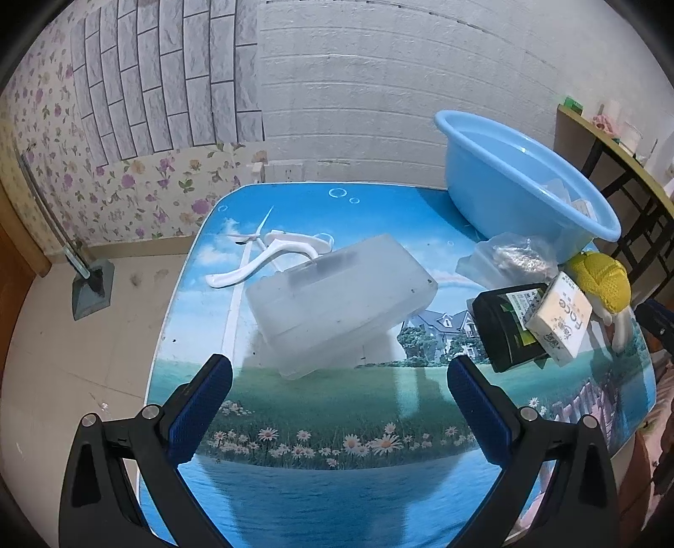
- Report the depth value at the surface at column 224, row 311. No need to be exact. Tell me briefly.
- Estimated at 7 inches.
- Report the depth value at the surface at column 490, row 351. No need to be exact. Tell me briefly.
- Estimated at 6 inches.
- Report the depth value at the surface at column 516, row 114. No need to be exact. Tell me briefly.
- Estimated at 20 inches.
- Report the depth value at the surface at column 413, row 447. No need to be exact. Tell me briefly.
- Estimated at 5 inches.
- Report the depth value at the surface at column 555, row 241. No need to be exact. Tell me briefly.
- Estimated at 7 inches.
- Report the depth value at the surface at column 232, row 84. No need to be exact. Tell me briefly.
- Estimated at 18 inches.
